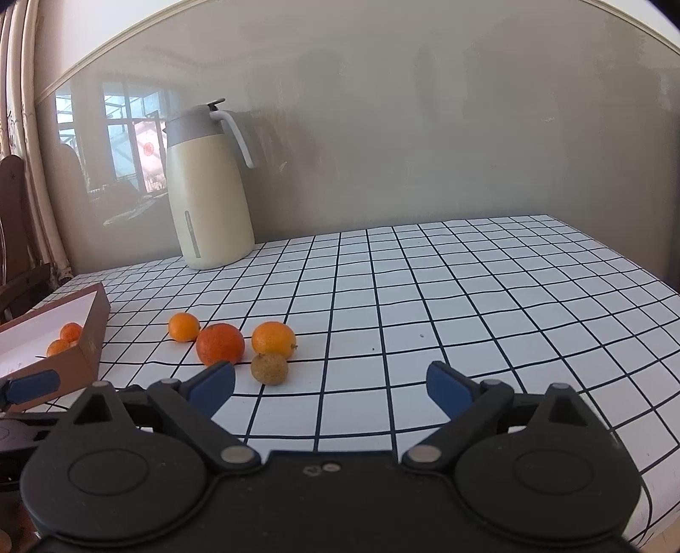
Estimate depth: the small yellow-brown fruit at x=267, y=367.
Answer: 0.222 m
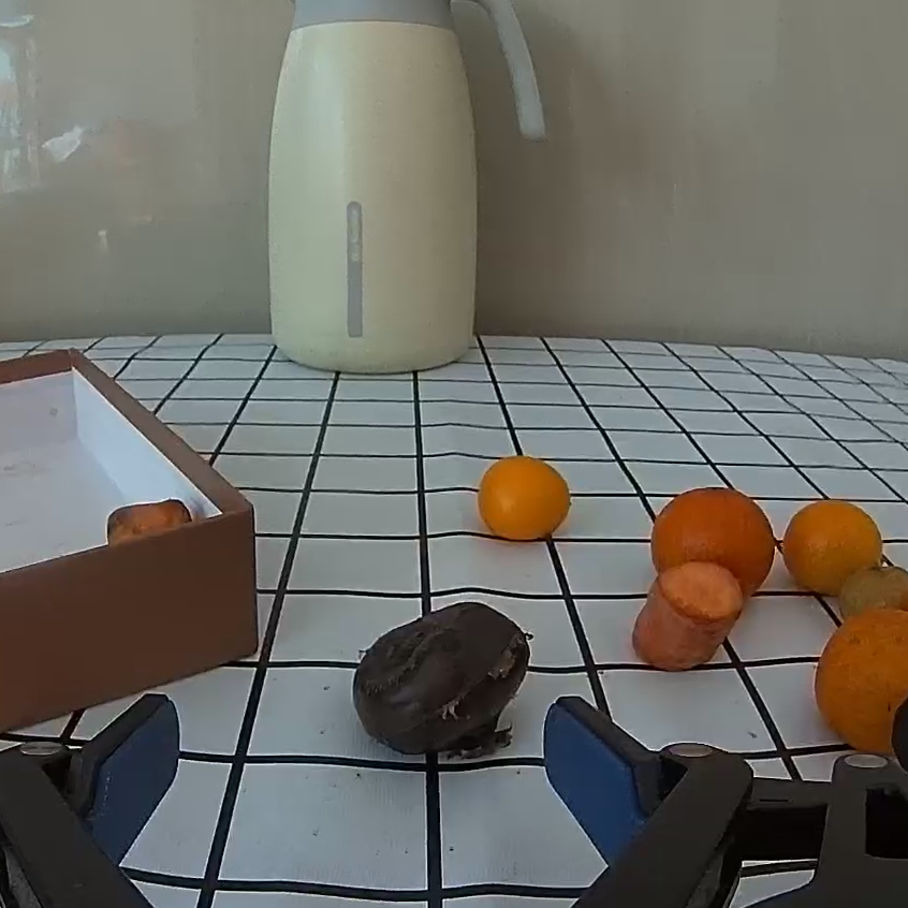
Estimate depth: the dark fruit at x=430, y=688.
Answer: 0.177 m
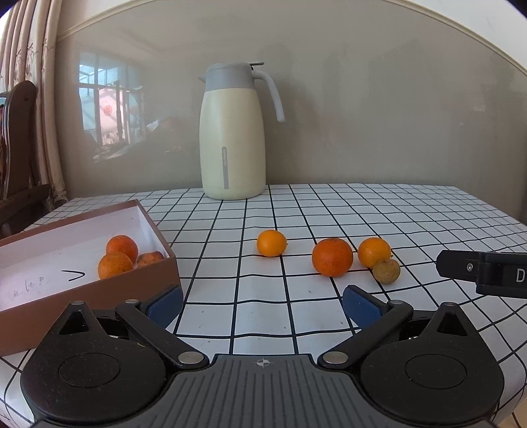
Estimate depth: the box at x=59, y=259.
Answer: 0.260 m
